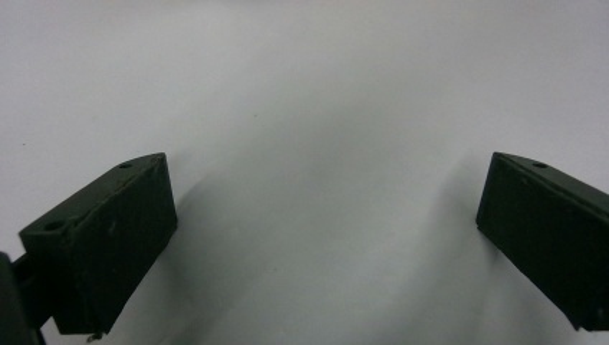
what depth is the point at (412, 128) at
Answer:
about 10.9 cm
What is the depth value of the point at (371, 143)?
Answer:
about 10.7 cm
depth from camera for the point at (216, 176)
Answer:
about 10.2 cm
